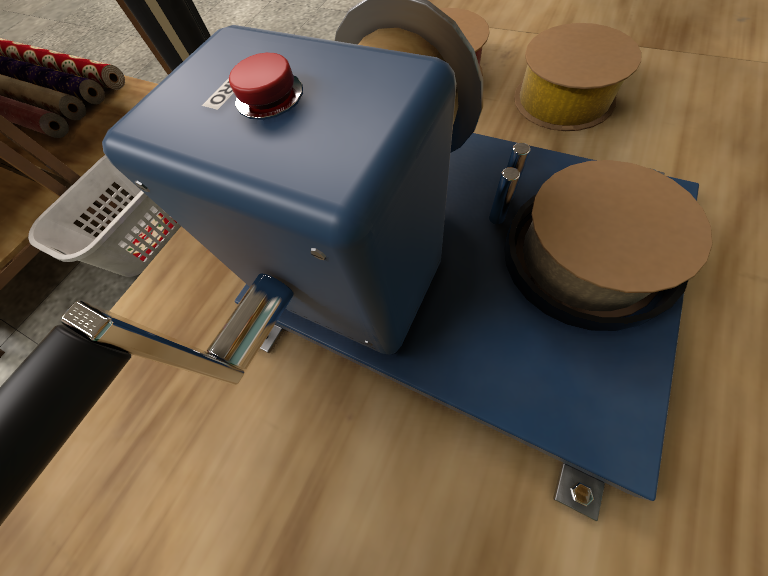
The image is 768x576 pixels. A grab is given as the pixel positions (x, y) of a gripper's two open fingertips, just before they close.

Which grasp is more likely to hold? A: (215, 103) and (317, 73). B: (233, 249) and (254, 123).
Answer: A

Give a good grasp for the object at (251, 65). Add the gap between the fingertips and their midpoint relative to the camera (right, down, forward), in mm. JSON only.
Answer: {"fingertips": [[209, 114], [324, 70]], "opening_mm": 45, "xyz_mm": [-42, -71, 118]}

